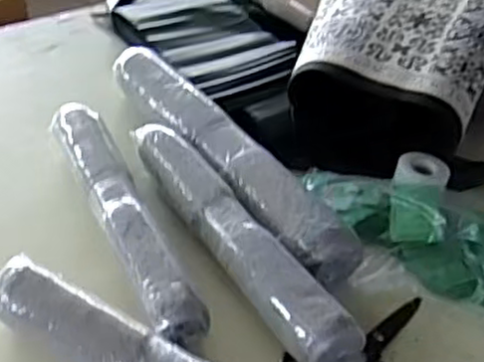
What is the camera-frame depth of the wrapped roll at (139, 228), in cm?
85.6
